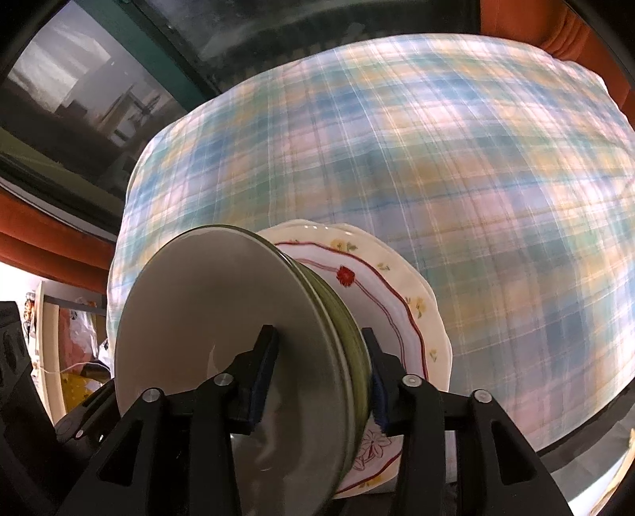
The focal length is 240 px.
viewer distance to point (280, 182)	240 millimeters
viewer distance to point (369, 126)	229 millimeters
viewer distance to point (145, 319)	103 millimeters
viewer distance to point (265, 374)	85 millimeters
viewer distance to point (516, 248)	157 millimeters
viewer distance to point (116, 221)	887 millimeters
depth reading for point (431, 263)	179 millimeters
